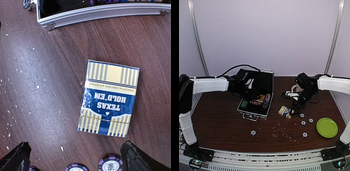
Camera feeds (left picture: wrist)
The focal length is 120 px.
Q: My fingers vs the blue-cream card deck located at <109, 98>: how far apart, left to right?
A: Right 4.1 cm
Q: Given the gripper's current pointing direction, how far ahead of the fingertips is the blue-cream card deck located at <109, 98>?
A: 5.9 cm
